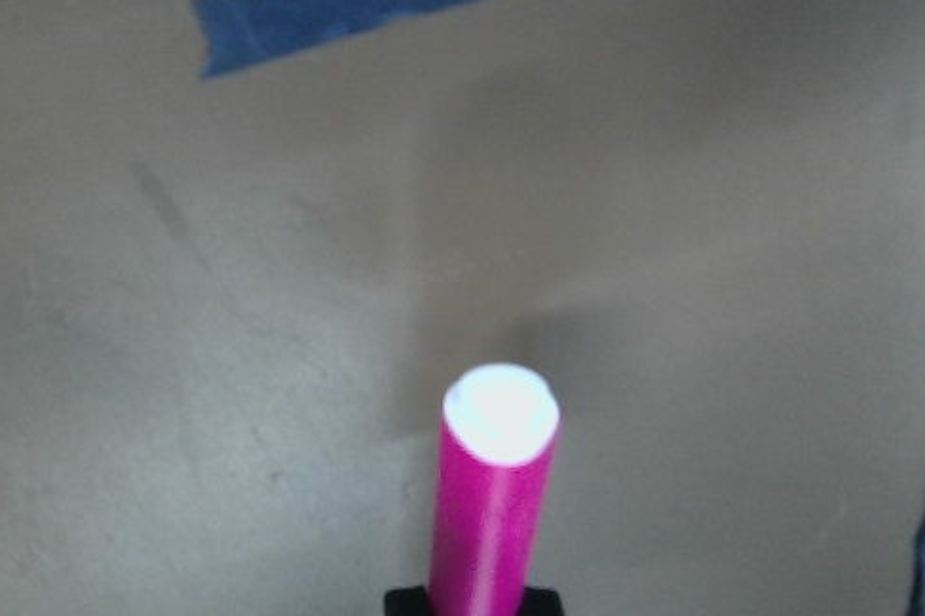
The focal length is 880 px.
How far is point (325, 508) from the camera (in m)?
0.170
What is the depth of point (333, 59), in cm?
11.3
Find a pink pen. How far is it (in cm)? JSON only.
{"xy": [502, 411], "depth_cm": 11.1}
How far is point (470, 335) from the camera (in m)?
0.144
